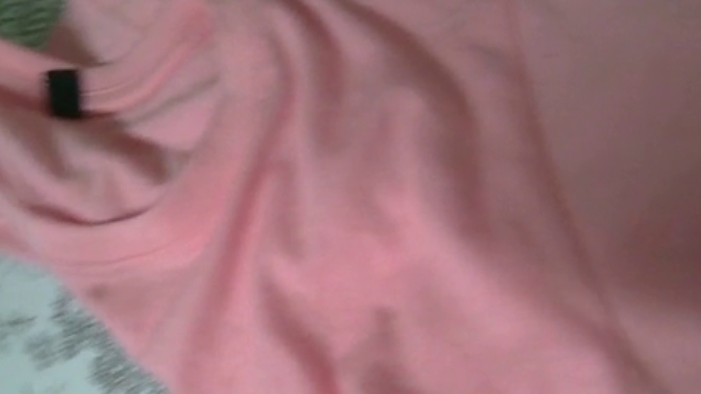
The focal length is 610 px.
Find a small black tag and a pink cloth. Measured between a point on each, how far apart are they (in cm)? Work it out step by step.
Small black tag: pixel (61, 82), depth ~ 27.2 cm
Pink cloth: pixel (435, 200), depth ~ 20.7 cm
Gap across the image ~ 16.5 cm
Depth gap = 27.2 - 20.7 = 6.5 cm
Distance = sqrt(gap across the image**2 + depth gap**2) = sqrt(16.5**2 + 6.5**2) = 17.7 cm
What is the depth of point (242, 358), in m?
0.225
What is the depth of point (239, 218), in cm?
22.4
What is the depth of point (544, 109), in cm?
19.7
